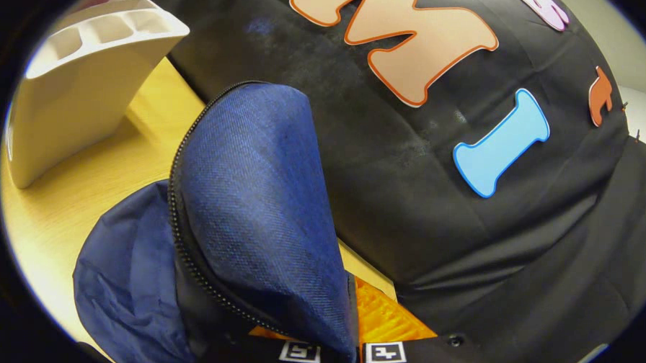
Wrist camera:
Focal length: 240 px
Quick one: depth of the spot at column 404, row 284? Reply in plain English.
Roughly 52.2 centimetres from the viewpoint.
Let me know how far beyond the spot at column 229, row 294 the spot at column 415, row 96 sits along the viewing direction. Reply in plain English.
30.3 centimetres.
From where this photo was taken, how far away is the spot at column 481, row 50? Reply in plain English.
I'd say 30.7 centimetres.
